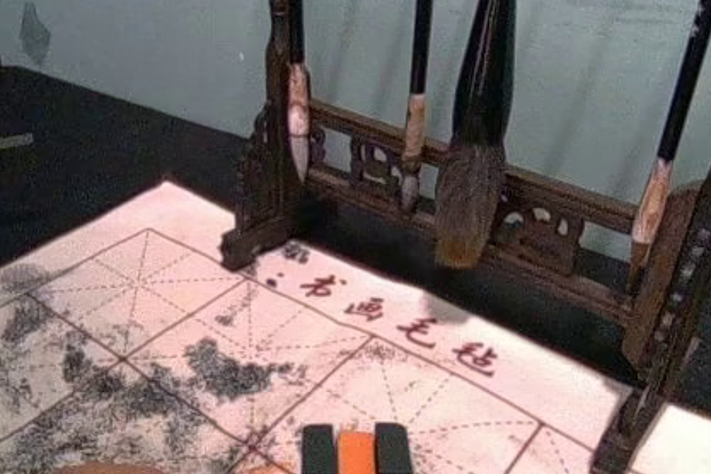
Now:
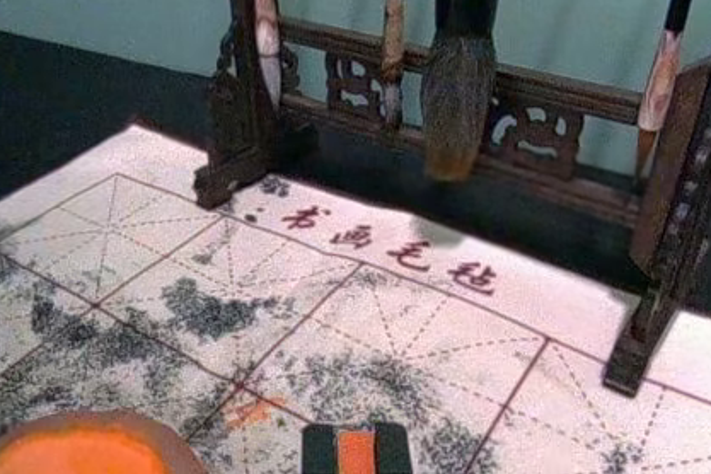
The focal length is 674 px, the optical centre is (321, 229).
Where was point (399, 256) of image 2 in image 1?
[408, 331]
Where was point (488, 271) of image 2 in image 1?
[490, 353]
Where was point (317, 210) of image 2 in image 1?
[334, 279]
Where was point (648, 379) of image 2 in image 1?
[633, 470]
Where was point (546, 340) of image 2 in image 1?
[540, 424]
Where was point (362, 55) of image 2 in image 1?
[384, 144]
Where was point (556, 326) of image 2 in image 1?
[550, 412]
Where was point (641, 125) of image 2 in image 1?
[634, 237]
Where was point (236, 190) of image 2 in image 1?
[259, 253]
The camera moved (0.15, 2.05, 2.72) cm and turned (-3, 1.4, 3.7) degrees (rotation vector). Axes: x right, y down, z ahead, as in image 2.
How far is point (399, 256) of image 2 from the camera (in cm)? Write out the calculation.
In image 1: (408, 331)
Lens distortion: small
Corrected for the turn = (408, 331) rotated by (3, -1.4, -3.7) degrees = (396, 290)
Shift in y = 290 - 256 = 34 px
Pixels from centre = 290 - 229 = 61 px
Depth = (focal length × move down - pixels from centre × move ahead) / shift = (674 × 2.05 - 61 × 2.72) / 34 = (1381.7 - 165.92) / 34 = 1215.78 / 34 = 35.8 cm
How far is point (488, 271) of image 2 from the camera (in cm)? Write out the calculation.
In image 1: (490, 353)
Lens distortion: small
Corrected for the turn = (490, 353) rotated by (3, -1.4, -3.7) degrees = (478, 306)
Shift in y = 306 - 271 = 35 px
Pixels from centre = 306 - 229 = 77 px
Depth = (focal length × move down - pixels from centre × move ahead) / shift = (674 × 2.05 - 77 × 2.72) / 35 = (1381.7 - 209.44) / 35 = 1172.26 / 35 = 33.5 cm
